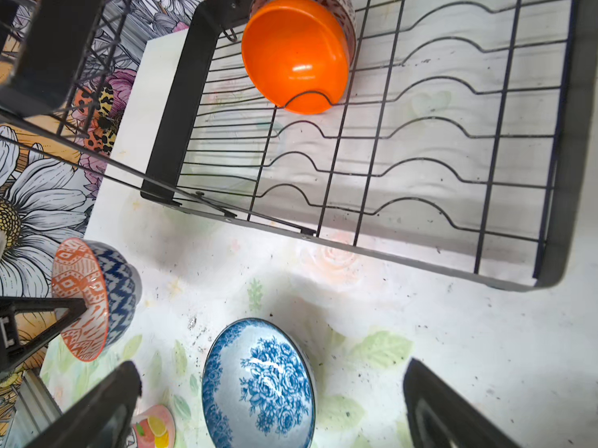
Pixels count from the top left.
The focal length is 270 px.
Operator: To get to the white-blue floral bowl at (257, 375), what vertical direction in the photo does the plain orange bowl at (294, 41) need to move in?
[A] up [B] down
Robot: B
Operator: Would the fingertips overshoot the white-blue floral bowl at (257, 375) if the gripper advanced 60 millimeters?
[A] Yes [B] No
Robot: B
Operator: In which horizontal direction in the image must the plain orange bowl at (294, 41) be moved to line up with the gripper?
[A] right [B] left
Robot: B
